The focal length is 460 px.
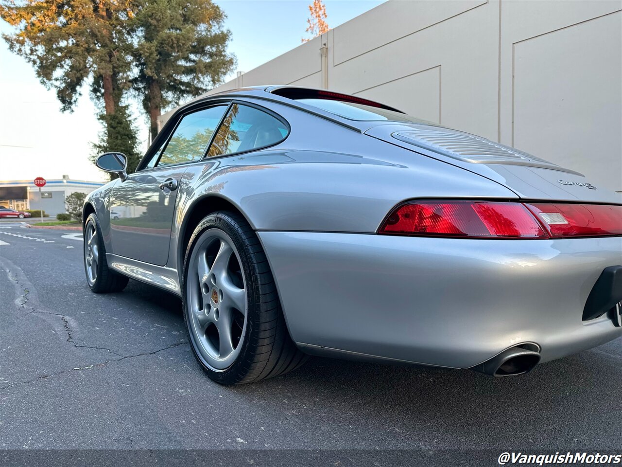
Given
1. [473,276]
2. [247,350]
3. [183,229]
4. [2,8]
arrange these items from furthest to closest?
[2,8] → [183,229] → [247,350] → [473,276]

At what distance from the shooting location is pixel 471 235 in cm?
135

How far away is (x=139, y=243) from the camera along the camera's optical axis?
294 centimetres

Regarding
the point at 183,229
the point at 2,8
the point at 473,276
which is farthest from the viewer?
the point at 2,8

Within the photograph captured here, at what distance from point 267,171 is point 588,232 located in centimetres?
118

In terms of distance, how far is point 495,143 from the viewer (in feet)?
7.08

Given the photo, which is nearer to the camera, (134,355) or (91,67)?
(134,355)

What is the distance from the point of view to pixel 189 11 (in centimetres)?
2414

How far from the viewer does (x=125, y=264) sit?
3211 mm

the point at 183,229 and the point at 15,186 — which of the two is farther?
the point at 15,186

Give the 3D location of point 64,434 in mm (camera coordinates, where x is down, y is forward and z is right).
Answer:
(711, 1615, -874)

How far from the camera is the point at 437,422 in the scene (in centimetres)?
170

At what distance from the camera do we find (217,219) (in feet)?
6.59

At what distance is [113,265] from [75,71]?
23.5 metres

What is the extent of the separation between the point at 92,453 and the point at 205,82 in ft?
86.0

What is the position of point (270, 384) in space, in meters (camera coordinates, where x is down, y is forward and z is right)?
(0.67, 2.02, -0.18)

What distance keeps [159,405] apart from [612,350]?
2450 mm

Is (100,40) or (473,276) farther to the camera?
(100,40)

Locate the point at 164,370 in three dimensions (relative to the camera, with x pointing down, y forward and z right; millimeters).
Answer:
(657, 2180, -703)

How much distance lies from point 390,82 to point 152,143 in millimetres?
7236

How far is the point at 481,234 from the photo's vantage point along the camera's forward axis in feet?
4.42

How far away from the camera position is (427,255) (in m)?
1.36

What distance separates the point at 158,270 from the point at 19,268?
13.0 ft
